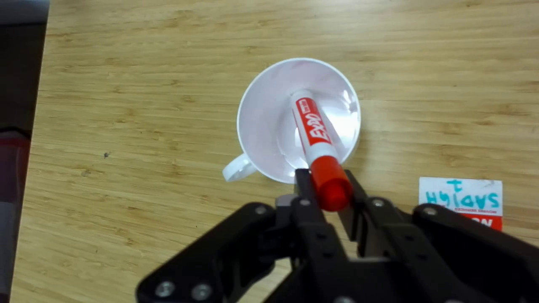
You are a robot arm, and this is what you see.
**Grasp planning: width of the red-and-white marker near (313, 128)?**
0.7 inches.

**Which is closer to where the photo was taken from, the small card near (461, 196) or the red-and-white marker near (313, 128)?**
The red-and-white marker.

